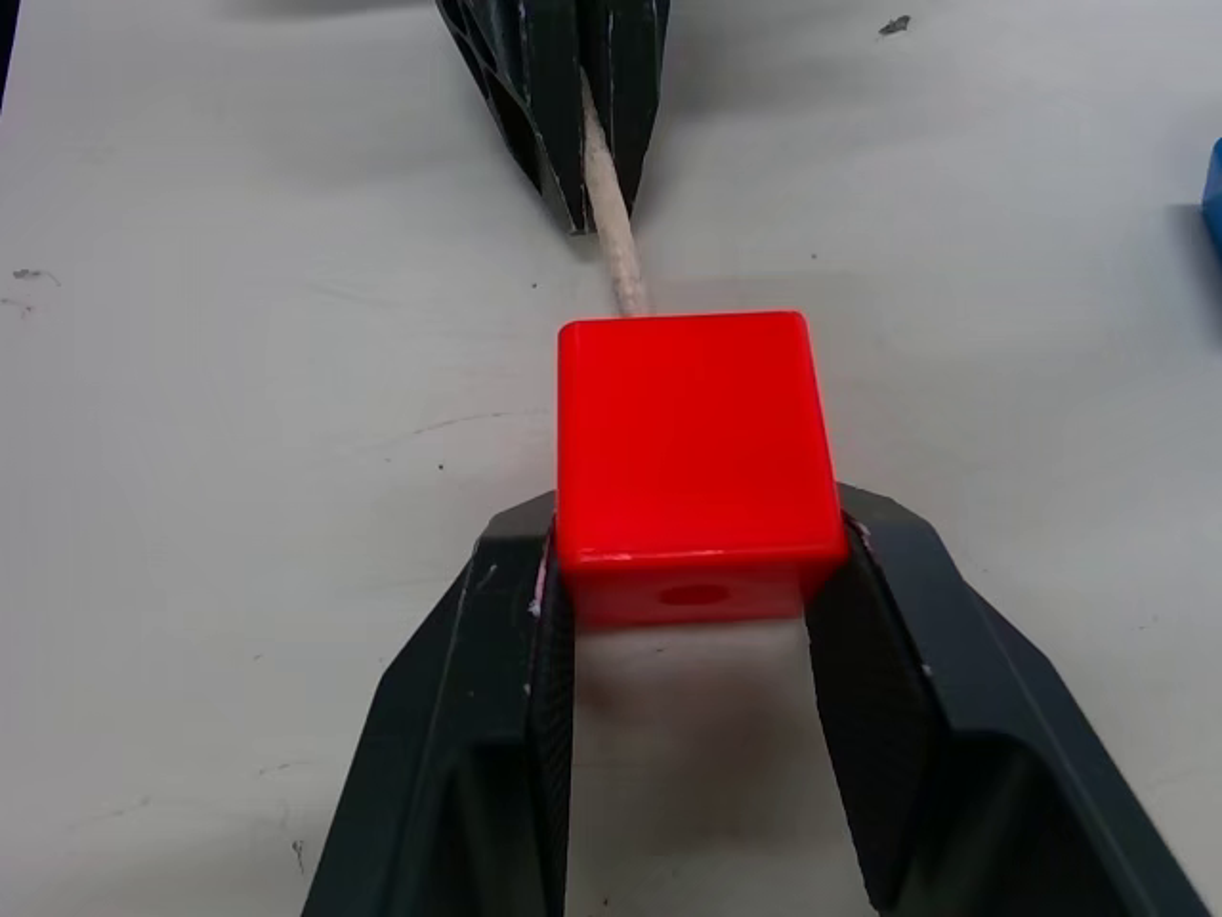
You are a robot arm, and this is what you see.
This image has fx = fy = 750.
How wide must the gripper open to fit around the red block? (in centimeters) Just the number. 2.8
